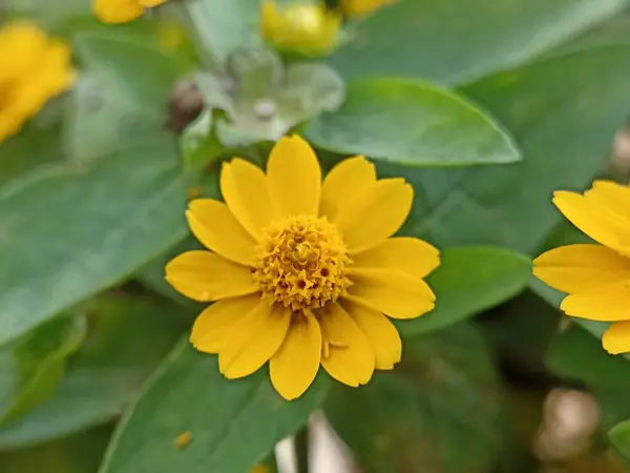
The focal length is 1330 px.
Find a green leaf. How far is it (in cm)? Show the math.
Location: (412, 125)
Edges: (313, 121), (510, 140)
Span in pixels = sqrt((510 - 313)**2 + (140 - 121)**2) = 198 px
Real span ~ 2.1 cm
Depth = focal length * real span / span in pixels = 1330 * 2.1 / 198 = 14.1 cm
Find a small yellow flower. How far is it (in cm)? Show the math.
Location: (305, 269)
Edges: (166, 269), (437, 265)
Span in pixels = sqrt((437 - 166)**2 + (269 - 265)**2) = 271 px
Real span ~ 2.6 cm
Depth = focal length * real span / span in pixels = 1330 * 2.6 / 271 = 12.8 cm
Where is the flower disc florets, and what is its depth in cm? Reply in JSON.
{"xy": [301, 263], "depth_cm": 12.8}
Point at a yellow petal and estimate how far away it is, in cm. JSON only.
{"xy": [208, 276], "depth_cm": 12.8}
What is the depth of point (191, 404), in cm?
13.7
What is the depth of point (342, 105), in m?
0.151
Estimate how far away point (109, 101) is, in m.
0.169
